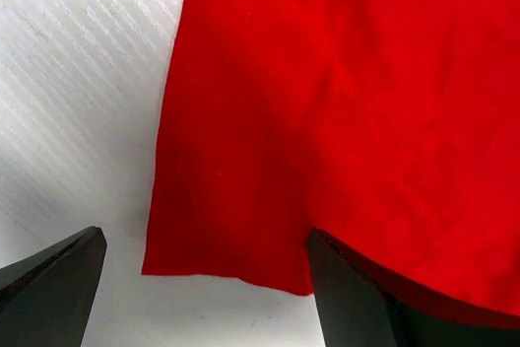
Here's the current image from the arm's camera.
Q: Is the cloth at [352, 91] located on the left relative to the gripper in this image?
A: nope
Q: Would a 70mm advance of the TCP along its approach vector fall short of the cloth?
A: nope
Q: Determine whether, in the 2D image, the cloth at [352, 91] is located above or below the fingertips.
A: above
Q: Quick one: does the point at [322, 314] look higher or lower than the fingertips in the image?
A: lower
